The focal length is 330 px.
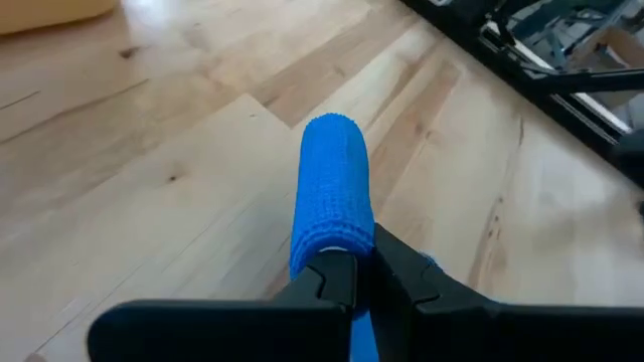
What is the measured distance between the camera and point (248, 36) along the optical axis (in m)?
0.281

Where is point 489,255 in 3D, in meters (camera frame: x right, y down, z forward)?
(0.130, 0.057, 0.255)

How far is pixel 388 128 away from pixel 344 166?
185mm

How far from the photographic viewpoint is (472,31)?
0.443 meters

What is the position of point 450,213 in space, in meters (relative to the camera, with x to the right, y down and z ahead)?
(0.102, 0.024, 0.263)

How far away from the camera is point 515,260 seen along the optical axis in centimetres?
26.5

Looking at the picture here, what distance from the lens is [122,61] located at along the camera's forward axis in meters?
0.215

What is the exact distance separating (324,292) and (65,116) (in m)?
0.196

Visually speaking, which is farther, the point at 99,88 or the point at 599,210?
the point at 599,210

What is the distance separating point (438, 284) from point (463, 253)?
20.0 cm

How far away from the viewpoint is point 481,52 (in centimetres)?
44.9

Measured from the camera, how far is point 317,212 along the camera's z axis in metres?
0.099

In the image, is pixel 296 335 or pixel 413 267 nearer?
pixel 296 335

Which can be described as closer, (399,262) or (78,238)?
(399,262)

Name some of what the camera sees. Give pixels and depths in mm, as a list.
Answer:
- cloth (332, 191): 106 mm

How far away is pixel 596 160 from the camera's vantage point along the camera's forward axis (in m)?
0.442

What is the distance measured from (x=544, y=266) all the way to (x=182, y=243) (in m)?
0.286

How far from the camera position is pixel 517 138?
0.382m
